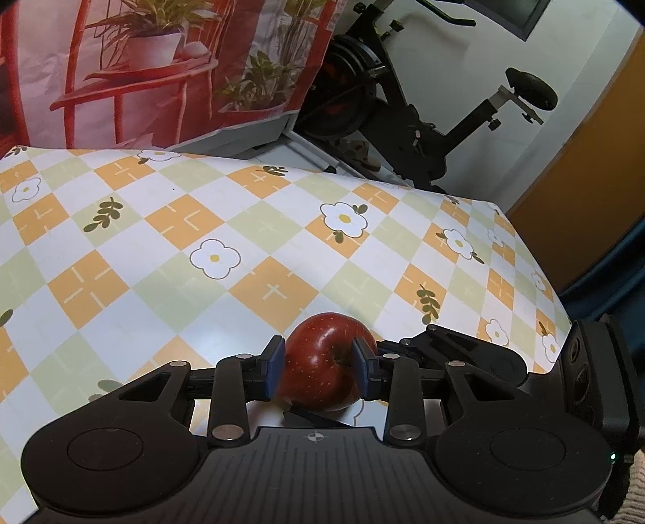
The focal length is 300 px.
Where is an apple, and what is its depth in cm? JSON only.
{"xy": [317, 381], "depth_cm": 15.0}
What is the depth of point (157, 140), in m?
0.67
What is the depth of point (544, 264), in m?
0.74
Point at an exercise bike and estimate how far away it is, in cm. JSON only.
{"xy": [341, 104], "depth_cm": 111.9}
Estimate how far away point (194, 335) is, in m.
0.20
